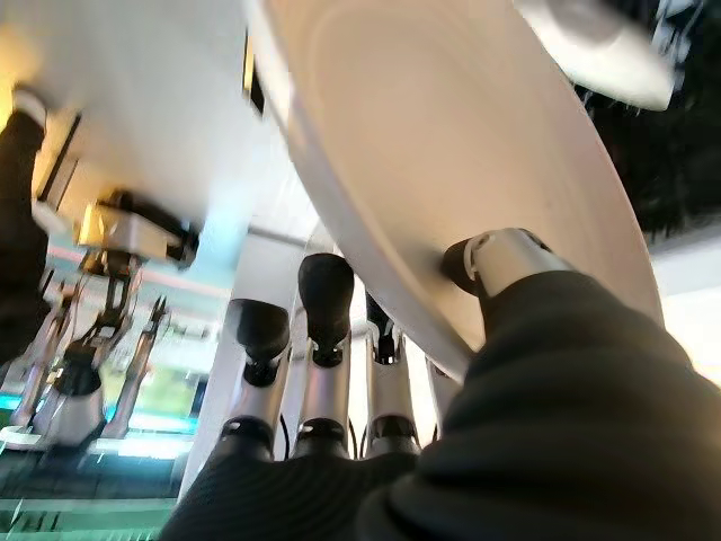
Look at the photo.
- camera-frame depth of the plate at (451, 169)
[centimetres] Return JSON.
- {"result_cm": 13.9}
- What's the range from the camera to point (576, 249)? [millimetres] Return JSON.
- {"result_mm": 155}
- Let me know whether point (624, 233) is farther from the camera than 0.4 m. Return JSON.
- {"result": false}
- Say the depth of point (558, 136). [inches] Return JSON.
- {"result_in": 6.4}
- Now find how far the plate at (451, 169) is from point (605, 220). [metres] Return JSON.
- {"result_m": 0.081}
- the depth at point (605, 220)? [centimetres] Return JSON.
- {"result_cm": 15.8}
